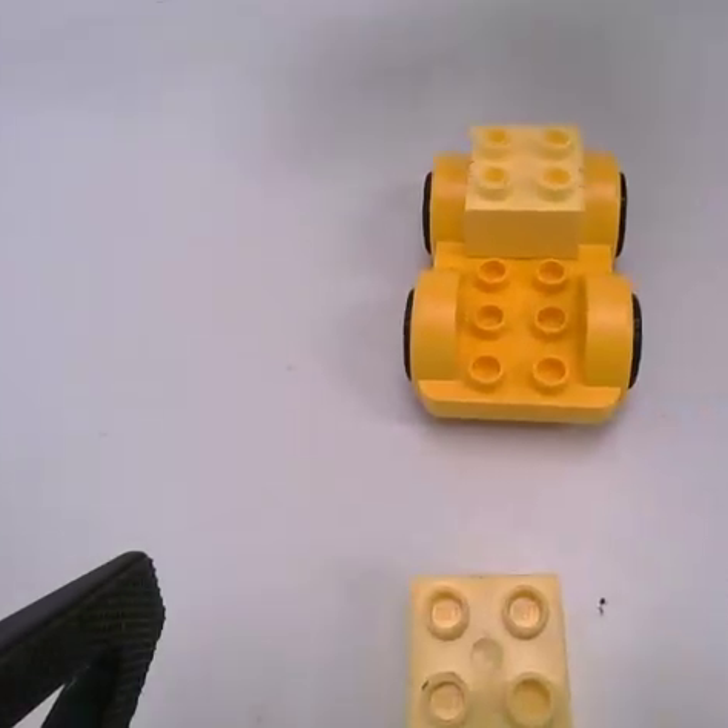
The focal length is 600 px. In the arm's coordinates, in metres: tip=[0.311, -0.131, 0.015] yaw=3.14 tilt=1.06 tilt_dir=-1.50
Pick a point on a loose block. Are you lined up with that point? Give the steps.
Loose block: at (489, 650)
Going straight down, the gripper lands at: (471, 624)
Gap right in the image ≈ 0.003 m
Gap up in the image ≈ -0.005 m
Image right, in the arm's axes = (cos(yaw), sin(yaw)) = (cos(3.14), sin(3.14)) = (-1.000, 0.002)
Image up, in the arm's axes = (-sin(yaw), cos(yaw)) = (-0.002, -1.000)
Move = gap right * image right + gap up * image up = 0.003 * (-1.000, 0.002) + (-0.005) * (-0.002, -1.000) = (-0.003, 0.005) m
Goal = tip + move = (0.311, -0.131) + (-0.003, 0.005) = (0.308, -0.126) m
Length of the move = sqrt((-0.003)^2 + 0.005^2) = 0.006 m
Lined up (within 0.02 m)? 0.006 < 0.02, so yes
